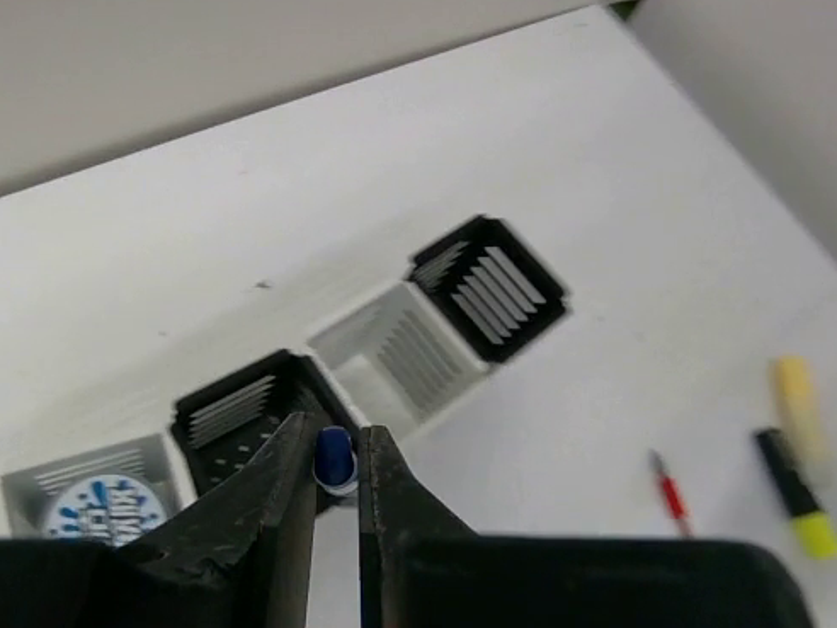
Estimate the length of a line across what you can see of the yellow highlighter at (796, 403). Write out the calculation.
Physical size: about 11.5 cm
Opposite edges: (785, 356), (817, 486)
Size in pixels = sqrt((817 - 785)^2 + (486 - 356)^2) = 134 px
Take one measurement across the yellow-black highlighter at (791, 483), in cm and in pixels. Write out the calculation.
Physical size: about 10.5 cm
Opposite edges: (764, 430), (828, 557)
Size in pixels = sqrt((828 - 764)^2 + (557 - 430)^2) = 142 px
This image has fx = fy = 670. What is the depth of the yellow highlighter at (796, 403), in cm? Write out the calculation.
Depth = focal length * physical size / size in pixels = 670 * 11.5 / 134 = 57.5 cm
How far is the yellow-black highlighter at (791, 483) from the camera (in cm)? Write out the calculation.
Depth = focal length * physical size / size in pixels = 670 * 10.5 / 142 = 49.5 cm
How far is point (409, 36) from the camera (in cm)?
59.1
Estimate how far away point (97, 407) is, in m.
0.427
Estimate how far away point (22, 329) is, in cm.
43.4
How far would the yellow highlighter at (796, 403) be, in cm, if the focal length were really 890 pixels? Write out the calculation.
Depth = focal length * physical size / size in pixels = 890 * 11.5 / 134 = 76.4 cm
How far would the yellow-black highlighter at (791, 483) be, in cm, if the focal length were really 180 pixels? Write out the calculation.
Depth = focal length * physical size / size in pixels = 180 * 10.5 / 142 = 13.3 cm
